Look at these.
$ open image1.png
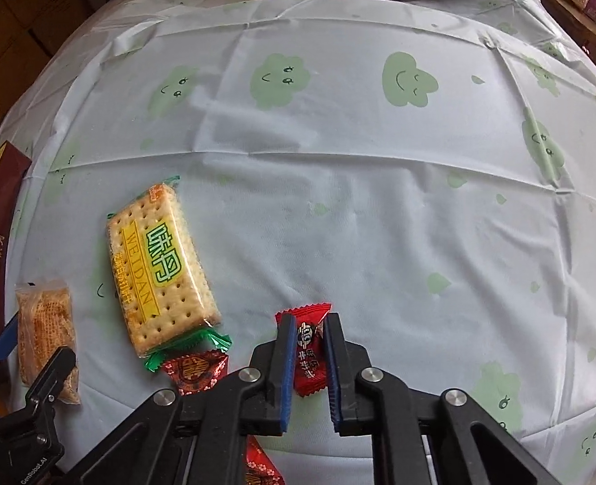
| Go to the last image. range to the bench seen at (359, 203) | 5.8 inches |
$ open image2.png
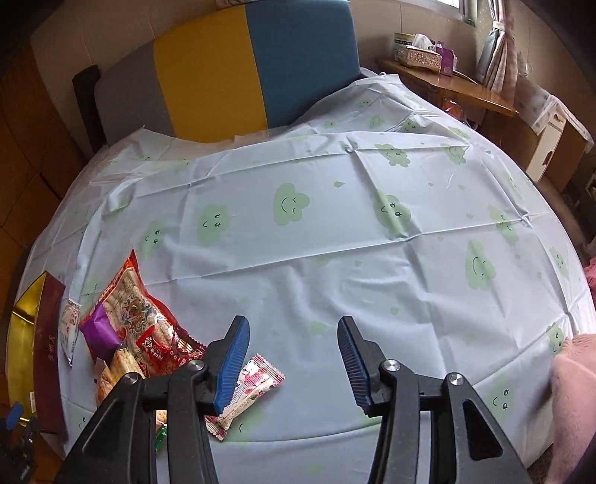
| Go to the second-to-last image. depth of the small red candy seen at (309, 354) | 4.6 inches |
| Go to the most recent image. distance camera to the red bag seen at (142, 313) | 7.7 inches |
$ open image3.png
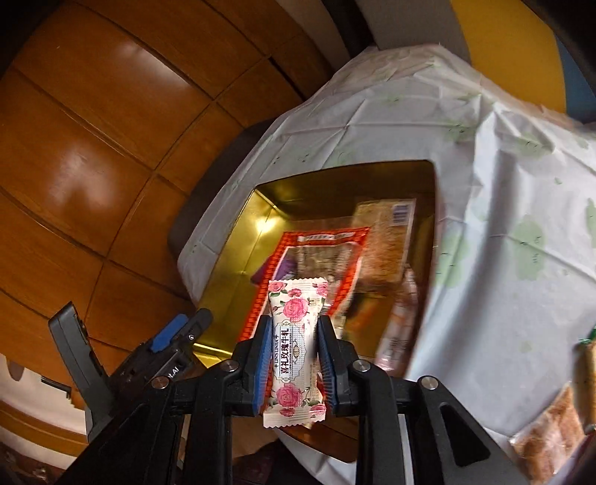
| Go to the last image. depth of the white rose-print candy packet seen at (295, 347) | 4.2 inches |
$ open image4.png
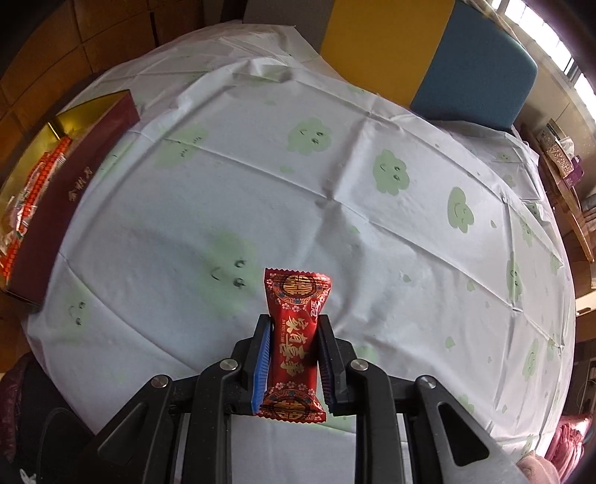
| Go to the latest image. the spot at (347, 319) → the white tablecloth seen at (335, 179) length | 4.9 inches |
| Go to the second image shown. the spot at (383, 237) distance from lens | 9.1 inches |
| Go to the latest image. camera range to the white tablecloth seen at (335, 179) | 7.9 inches |
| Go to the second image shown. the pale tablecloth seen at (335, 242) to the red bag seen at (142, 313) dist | 8.6 inches |
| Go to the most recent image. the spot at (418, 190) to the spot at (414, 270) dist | 3.8 inches |
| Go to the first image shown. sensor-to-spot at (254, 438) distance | 4.5 inches |
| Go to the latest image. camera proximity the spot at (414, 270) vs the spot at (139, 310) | the spot at (139, 310) |
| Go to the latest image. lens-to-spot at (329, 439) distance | 4.9 inches |
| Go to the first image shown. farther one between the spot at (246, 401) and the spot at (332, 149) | the spot at (332, 149) |
